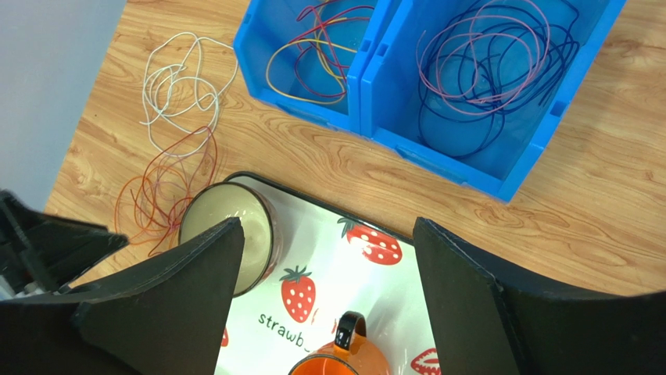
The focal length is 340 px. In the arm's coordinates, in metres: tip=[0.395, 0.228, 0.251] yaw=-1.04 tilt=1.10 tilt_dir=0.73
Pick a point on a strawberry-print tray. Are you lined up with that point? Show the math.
Strawberry-print tray: at (350, 262)
Going straight down, the gripper lands at: (409, 237)
Error right in the image ≈ -0.068 m
Error up in the image ≈ -0.026 m
Image right, in the arm's axes = (cos(yaw), sin(yaw)) = (cos(-1.04), sin(-1.04)) = (0.506, -0.862)
Image up, in the arm's axes = (-sin(yaw), cos(yaw)) = (0.862, 0.506)
Move = error right × image right + error up × image up = -0.068 × (0.506, -0.862) + (-0.026) × (0.862, 0.506) = (-0.057, 0.045) m
Goal = tip + move = (0.395, 0.228) + (-0.057, 0.045) = (0.338, 0.273) m
Length of the move = √((-0.057)² + 0.045²) = 0.073 m
Lined up (within 0.02 m)? 0.073 ≥ 0.02, so no
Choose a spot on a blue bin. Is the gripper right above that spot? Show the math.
Blue bin: at (384, 93)
Going straight down, the gripper lands at: (409, 237)
Error right in the image ≈ -0.005 m
Error up in the image ≈ 0.134 m
Image right, in the arm's axes = (cos(yaw), sin(yaw)) = (cos(-1.04), sin(-1.04)) = (0.506, -0.862)
Image up, in the arm's axes = (-sin(yaw), cos(yaw)) = (0.862, 0.506)
Move = error right × image right + error up × image up = -0.005 × (0.506, -0.862) + 0.134 × (0.862, 0.506) = (0.113, 0.072) m
Goal = tip + move = (0.395, 0.228) + (0.113, 0.072) = (0.508, 0.300) m
Length of the move = √(0.113² + 0.072²) = 0.134 m
Lined up (within 0.02 m)? 0.134 ≥ 0.02, so no
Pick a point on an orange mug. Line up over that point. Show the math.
Orange mug: at (350, 355)
Going straight down, the gripper lands at: (409, 237)
Error right in the image ≈ -0.046 m
Error up in the image ≈ -0.105 m
Image right, in the arm's axes = (cos(yaw), sin(yaw)) = (cos(-1.04), sin(-1.04)) = (0.506, -0.862)
Image up, in the arm's axes = (-sin(yaw), cos(yaw)) = (0.862, 0.506)
Move = error right × image right + error up × image up = -0.046 × (0.506, -0.862) + (-0.105) × (0.862, 0.506) = (-0.114, -0.013) m
Goal = tip + move = (0.395, 0.228) + (-0.114, -0.013) = (0.281, 0.215) m
Length of the move = √((-0.114)² + (-0.013)²) = 0.115 m
Already lined up (within 0.02 m)? 0.115 ≥ 0.02, so no
